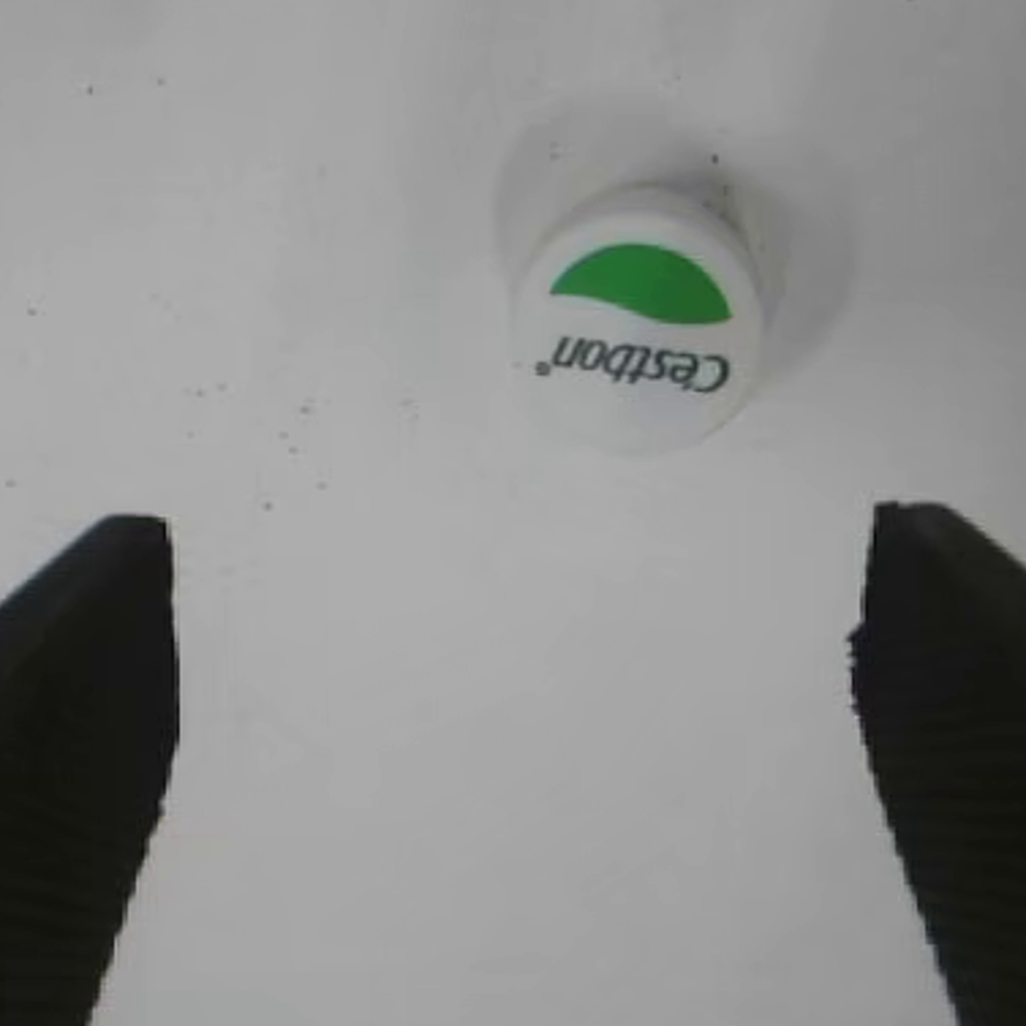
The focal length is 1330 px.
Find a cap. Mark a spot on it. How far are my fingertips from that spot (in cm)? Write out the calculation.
Where the fingertips would meet: at (522, 609), depth ≈ 12.1 cm
Cap: at (638, 311), depth ≈ 15.8 cm
Ahead = object depth - fingertip depth = 15.8 - 12.1 = 3.7 cm
Right of the fingertips ≈ 1.3 cm
Down from the fingertips ≈ -2.8 cm
Distance = √(ahead² + right² + down²) = √(3.7² + 1.3² + (-2.8)²) = 4.8 cm
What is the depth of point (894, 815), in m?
0.11
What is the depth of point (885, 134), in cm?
15.7
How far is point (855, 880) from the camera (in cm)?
18.8
